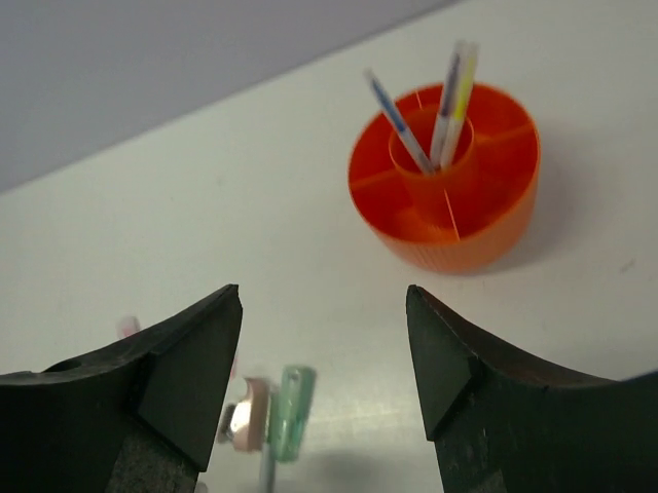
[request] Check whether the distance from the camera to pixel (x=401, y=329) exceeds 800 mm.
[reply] no
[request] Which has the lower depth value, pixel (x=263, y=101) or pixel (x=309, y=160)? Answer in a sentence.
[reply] The nearer one is pixel (x=309, y=160).
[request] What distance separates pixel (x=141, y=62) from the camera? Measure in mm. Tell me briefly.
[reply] Somewhere near 531 mm.
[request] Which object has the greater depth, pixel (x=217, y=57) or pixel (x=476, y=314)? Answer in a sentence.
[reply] That's pixel (x=217, y=57).
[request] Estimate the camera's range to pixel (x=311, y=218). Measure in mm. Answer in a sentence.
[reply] Its depth is about 459 mm.
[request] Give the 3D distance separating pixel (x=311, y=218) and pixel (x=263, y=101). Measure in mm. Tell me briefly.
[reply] About 216 mm apart.
